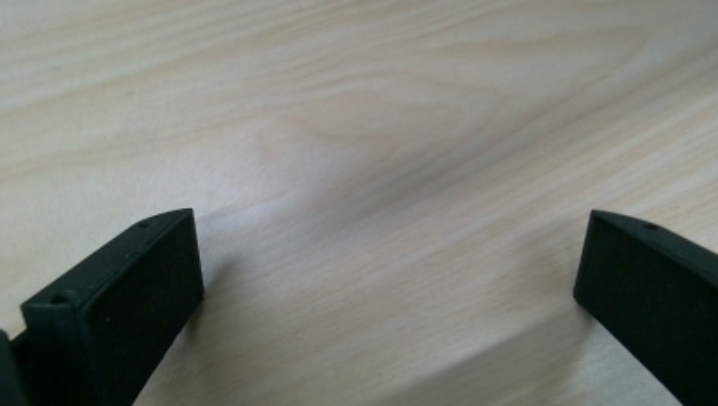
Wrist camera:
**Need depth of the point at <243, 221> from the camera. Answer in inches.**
5.3

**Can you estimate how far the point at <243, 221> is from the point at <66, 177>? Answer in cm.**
7.1

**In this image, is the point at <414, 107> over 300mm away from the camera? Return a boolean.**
false

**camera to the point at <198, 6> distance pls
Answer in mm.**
178

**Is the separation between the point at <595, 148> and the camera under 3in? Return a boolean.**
false

